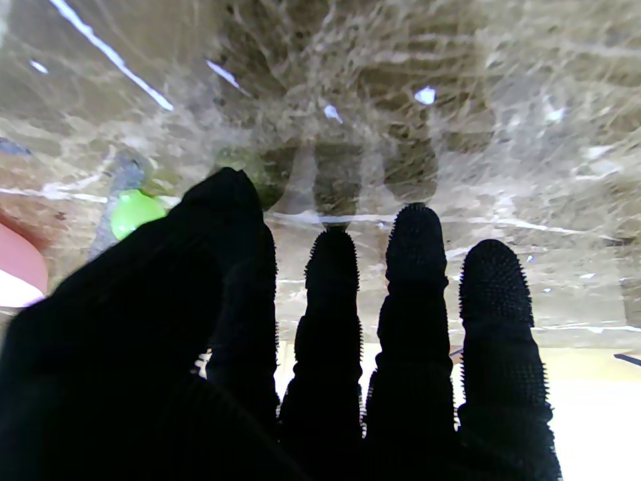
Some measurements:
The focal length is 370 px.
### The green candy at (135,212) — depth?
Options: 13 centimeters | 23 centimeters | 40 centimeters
13 centimeters

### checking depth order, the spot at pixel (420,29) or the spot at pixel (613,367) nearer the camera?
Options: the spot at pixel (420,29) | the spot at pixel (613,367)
the spot at pixel (420,29)

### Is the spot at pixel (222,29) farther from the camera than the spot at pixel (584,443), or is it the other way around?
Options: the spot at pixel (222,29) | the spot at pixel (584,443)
the spot at pixel (584,443)

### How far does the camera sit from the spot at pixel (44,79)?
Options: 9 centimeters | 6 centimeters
9 centimeters

